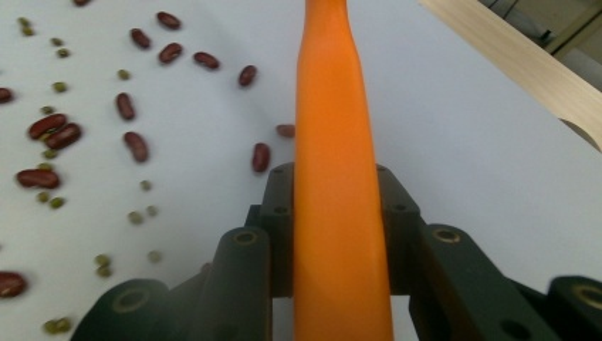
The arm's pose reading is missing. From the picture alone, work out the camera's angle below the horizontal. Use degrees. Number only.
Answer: 61
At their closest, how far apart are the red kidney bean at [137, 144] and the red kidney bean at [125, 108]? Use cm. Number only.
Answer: 1.0
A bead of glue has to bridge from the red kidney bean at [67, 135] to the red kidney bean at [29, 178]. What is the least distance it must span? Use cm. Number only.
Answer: 1.2
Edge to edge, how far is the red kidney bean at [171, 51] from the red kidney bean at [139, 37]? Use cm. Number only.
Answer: 1.0
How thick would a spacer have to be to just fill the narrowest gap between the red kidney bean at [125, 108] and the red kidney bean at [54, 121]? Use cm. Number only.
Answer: 2.2
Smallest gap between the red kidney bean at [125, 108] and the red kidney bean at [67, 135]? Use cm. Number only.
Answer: 1.8
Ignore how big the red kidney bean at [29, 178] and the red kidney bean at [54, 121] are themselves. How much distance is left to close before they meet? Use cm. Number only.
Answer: 1.8
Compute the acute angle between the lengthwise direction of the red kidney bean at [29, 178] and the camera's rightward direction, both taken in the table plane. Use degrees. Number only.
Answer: 4
